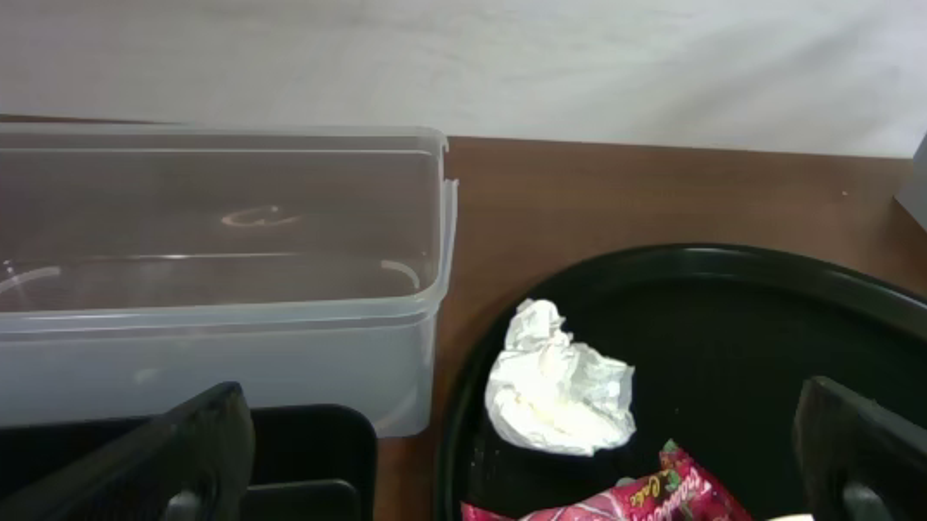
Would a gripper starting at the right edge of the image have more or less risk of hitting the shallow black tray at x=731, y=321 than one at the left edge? More.
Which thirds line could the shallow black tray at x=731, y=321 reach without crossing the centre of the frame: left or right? Right.
